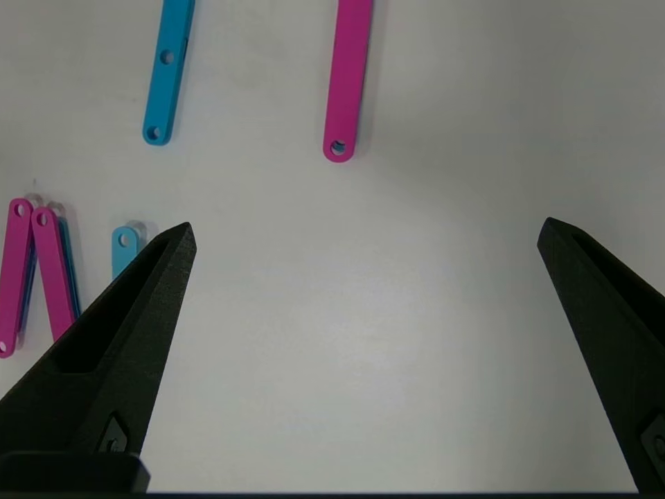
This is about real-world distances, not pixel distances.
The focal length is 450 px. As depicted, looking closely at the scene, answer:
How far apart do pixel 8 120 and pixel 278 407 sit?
293 millimetres

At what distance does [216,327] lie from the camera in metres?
0.319

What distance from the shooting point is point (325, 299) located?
0.300 m

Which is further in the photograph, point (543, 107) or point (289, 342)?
point (289, 342)

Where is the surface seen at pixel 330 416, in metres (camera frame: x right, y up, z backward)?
(-0.002, -0.115, -0.308)

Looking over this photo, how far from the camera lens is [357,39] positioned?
0.268m

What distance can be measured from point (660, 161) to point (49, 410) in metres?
0.302

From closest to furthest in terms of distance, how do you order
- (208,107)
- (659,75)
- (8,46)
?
(659,75), (208,107), (8,46)

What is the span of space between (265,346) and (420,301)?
0.111 meters

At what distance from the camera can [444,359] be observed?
11.32 inches

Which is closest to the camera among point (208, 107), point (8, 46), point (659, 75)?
point (659, 75)

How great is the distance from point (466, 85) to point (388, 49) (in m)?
0.052

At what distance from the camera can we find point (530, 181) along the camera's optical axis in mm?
267

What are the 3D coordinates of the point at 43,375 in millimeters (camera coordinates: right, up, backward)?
(-49, -22, -76)

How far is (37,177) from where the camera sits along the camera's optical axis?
338mm

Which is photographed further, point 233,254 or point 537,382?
point 233,254

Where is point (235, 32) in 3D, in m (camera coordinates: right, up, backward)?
(-0.063, 0.141, -0.295)

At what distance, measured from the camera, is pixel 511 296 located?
0.275 meters

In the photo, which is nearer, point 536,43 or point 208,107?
point 536,43

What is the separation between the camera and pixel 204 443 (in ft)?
1.089

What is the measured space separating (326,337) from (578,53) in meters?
0.228

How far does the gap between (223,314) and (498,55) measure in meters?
0.242

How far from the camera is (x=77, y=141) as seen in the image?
0.328 meters
